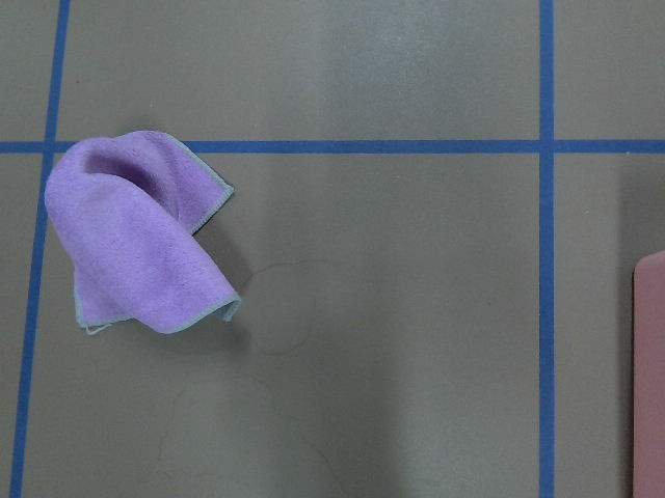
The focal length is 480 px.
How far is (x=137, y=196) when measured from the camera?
31.5 cm

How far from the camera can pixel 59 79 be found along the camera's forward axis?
408 millimetres

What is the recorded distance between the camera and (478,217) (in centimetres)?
35.4

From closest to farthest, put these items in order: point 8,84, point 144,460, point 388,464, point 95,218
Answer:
point 95,218
point 388,464
point 144,460
point 8,84

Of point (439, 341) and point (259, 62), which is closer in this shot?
point (439, 341)

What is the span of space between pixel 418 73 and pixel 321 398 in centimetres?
25.8

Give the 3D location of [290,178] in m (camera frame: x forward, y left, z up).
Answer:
(0.375, 0.034, 0.054)

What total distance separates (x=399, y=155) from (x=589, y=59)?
0.512 ft

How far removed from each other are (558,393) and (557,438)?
0.100 feet

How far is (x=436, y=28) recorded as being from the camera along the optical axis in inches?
14.64

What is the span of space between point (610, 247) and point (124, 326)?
37.0 cm

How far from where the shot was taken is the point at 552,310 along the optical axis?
1.121 feet

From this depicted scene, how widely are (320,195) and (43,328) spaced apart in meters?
0.249

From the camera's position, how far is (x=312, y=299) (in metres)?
0.364

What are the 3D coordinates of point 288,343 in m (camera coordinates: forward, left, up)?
(0.363, 0.034, -0.073)

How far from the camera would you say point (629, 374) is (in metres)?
0.332

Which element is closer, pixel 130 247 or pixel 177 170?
pixel 130 247

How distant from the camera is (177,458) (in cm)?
36.5

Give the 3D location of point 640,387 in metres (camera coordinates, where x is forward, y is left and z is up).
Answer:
(0.317, -0.203, -0.093)

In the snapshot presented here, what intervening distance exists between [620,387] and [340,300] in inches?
8.04

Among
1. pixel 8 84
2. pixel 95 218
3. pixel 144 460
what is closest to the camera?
pixel 95 218

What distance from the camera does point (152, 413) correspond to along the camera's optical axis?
37.1cm

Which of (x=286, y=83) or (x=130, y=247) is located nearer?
(x=130, y=247)
